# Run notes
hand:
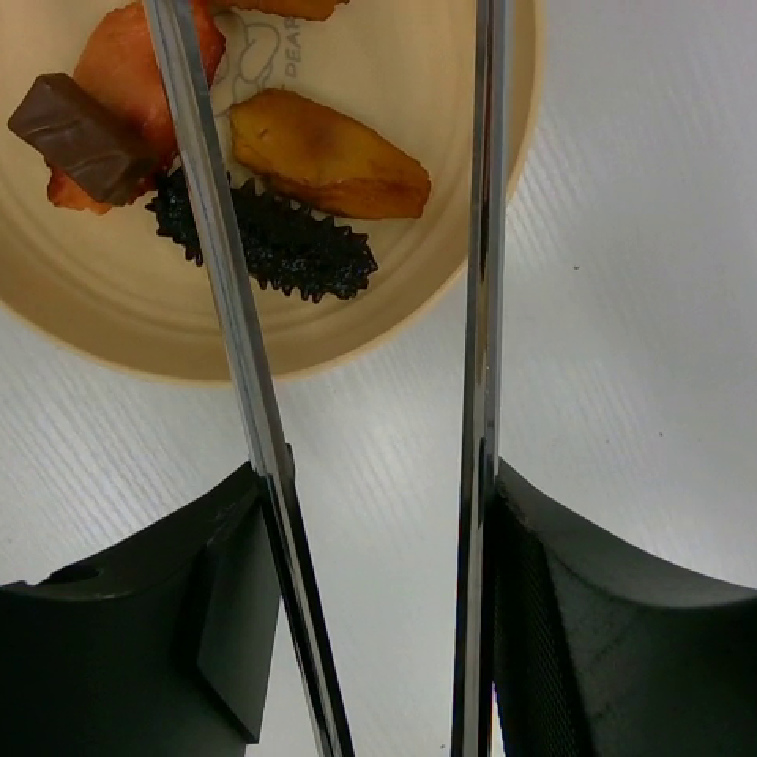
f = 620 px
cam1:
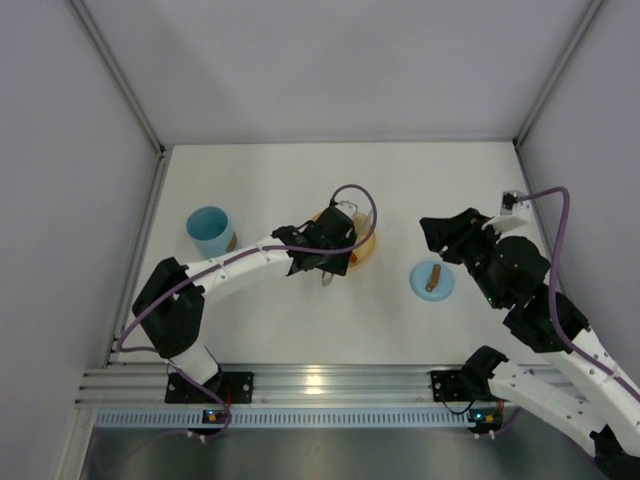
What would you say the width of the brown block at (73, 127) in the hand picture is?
approximately 0.9 inches

